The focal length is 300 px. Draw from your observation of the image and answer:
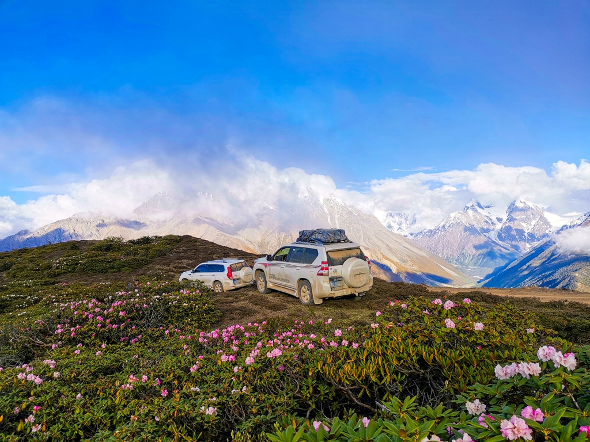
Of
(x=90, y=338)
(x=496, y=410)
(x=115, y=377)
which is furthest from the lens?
(x=90, y=338)

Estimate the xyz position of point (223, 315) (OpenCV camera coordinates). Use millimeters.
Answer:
(-2433, 3221, 10125)

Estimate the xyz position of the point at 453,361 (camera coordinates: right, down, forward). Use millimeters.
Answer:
(1638, 1454, 3057)

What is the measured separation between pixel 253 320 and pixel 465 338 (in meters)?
7.06

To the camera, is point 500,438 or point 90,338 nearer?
point 500,438

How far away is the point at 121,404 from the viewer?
11.6 ft

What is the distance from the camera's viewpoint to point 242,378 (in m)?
3.61

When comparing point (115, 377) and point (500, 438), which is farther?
point (115, 377)

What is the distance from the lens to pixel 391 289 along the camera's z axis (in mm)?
14062

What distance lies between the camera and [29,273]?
2053 centimetres

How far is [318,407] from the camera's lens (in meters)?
3.49

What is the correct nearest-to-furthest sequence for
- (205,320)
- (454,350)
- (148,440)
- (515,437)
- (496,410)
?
(515,437)
(496,410)
(148,440)
(454,350)
(205,320)

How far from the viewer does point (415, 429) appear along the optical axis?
166cm

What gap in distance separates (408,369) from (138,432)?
2.87 meters

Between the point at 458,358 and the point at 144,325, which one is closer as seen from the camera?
the point at 458,358

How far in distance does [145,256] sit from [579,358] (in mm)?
26907

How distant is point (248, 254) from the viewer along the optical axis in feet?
88.7

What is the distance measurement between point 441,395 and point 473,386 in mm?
799

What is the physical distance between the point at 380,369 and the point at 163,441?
7.15ft

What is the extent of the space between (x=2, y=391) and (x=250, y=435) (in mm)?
3752

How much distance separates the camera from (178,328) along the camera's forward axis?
763 cm

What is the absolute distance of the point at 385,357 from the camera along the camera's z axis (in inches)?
132

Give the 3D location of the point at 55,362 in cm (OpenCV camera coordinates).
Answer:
(-421, 249, 520)
